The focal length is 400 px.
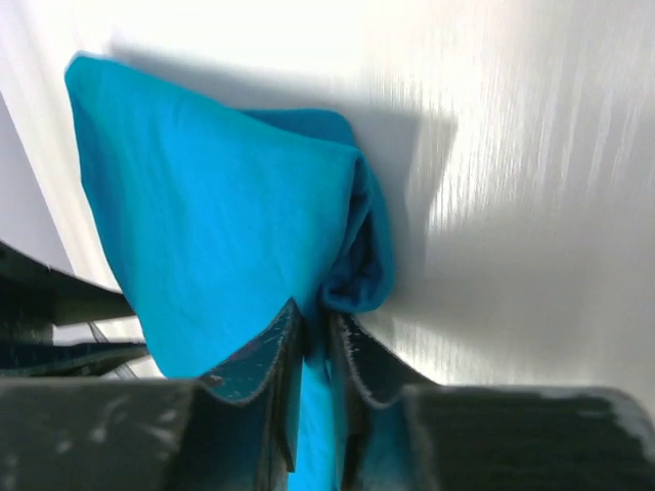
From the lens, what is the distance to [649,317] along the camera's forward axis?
79 millimetres

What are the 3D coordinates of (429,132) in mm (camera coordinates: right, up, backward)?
(25, 29, -99)

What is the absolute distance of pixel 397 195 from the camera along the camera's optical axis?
114mm

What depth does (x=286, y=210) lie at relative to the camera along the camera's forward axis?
0.141 meters

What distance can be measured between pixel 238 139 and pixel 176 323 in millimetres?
129

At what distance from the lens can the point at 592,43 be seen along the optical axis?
0.070 meters

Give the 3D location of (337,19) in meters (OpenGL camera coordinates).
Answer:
(0.003, 0.061, -0.106)

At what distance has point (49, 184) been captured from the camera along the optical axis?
516 mm

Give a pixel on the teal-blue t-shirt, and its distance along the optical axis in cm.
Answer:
[225,225], 17.3 cm

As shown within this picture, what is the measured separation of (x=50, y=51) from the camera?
30.2 centimetres

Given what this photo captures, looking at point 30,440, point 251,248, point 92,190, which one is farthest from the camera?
point 92,190

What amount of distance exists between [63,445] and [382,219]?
3.93 inches

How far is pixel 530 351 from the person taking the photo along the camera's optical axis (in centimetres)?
10.2

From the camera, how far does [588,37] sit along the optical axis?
0.070 metres

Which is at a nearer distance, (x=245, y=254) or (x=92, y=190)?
(x=245, y=254)

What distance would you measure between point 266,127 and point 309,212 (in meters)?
0.034

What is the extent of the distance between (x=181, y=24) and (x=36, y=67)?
0.284 metres

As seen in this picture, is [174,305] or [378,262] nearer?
[378,262]
